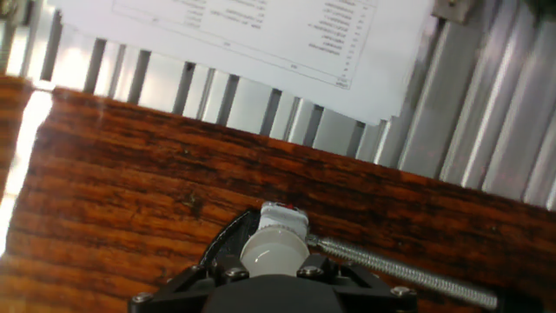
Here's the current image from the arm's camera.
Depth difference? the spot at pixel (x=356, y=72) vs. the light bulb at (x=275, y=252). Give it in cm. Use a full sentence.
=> Subtracting the depth of the light bulb at (x=275, y=252) from that of the spot at pixel (x=356, y=72) gives 10.3 centimeters.
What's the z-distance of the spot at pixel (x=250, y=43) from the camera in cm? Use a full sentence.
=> The camera's distance to the spot at pixel (x=250, y=43) comes out to 33.7 centimeters.
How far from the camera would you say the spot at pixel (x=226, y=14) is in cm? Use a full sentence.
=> Looking through the camera, the spot at pixel (x=226, y=14) is about 33.5 centimeters away.
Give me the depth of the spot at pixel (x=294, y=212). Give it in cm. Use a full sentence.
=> As far as I can tell, the spot at pixel (x=294, y=212) is 33.7 centimeters from the camera.
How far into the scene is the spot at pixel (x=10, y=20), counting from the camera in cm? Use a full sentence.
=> The estimated depth of the spot at pixel (x=10, y=20) from the camera is 34.0 centimeters.
